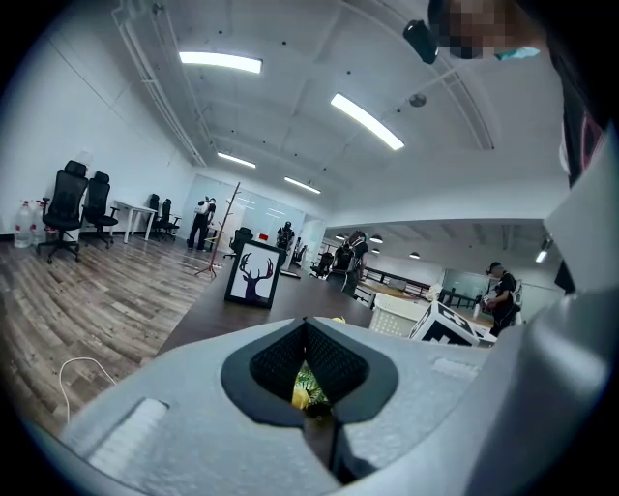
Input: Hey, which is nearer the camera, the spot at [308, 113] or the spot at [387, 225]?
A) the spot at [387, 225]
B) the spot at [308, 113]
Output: B
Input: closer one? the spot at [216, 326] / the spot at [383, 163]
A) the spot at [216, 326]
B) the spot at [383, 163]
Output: A
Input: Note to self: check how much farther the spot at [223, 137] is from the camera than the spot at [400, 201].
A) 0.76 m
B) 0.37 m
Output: A
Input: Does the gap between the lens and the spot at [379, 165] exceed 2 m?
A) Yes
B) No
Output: A
